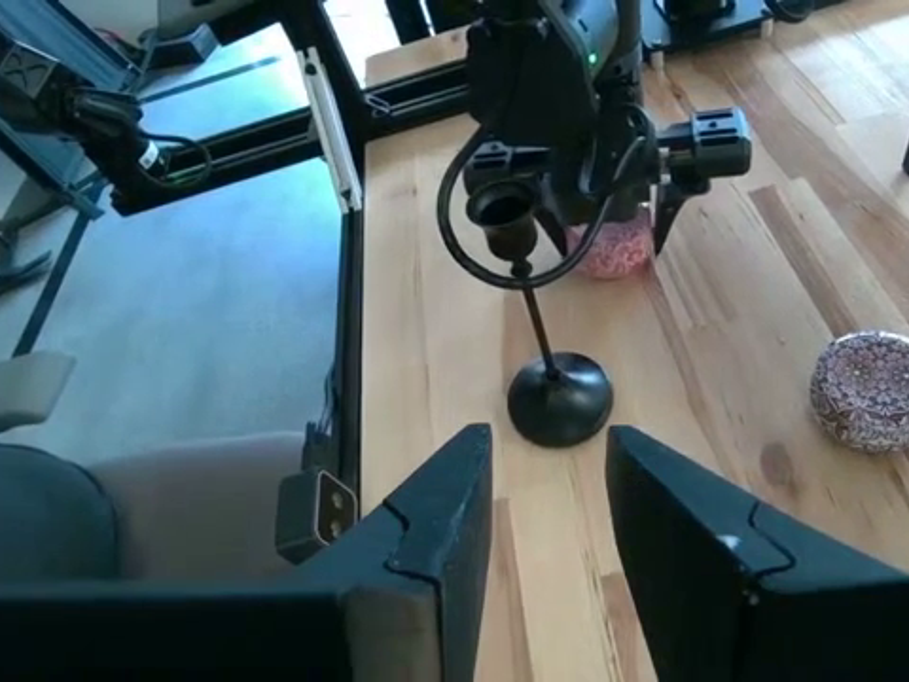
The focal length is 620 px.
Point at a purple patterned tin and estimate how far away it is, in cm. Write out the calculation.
Pixel: (881, 387)
Opposite edges: (860, 447), (897, 336)
Apparent span = sqrt((897 - 860)^2 + (447 - 336)^2) = 117 px
Physical span ≈ 6.5 cm
Distance from the camera = focal length * physical span / apparent span = 620 * 6.5 / 117 = 34.4 cm
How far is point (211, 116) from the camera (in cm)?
260.4
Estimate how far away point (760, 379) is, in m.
0.379
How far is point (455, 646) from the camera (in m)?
0.069
